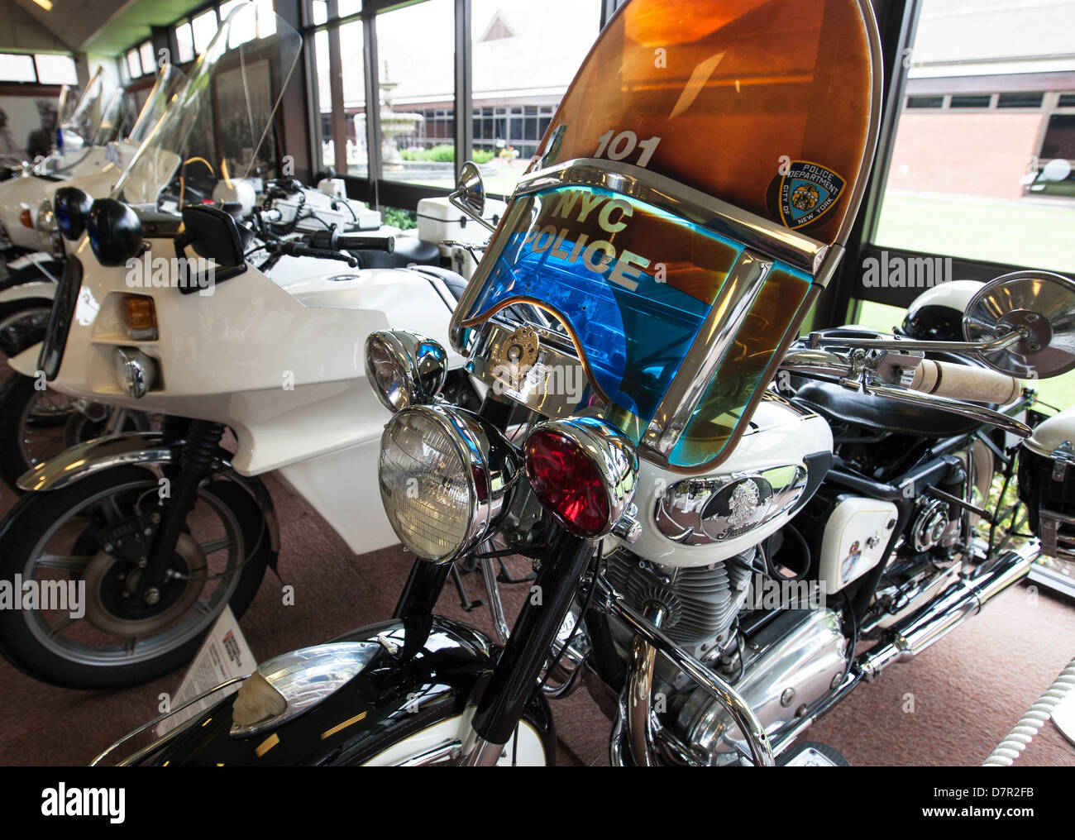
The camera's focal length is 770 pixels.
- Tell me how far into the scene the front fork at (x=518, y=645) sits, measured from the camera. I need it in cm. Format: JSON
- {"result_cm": 76.0}
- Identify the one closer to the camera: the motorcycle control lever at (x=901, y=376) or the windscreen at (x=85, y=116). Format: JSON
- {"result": "motorcycle control lever"}
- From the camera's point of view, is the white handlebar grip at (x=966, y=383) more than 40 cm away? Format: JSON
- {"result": true}
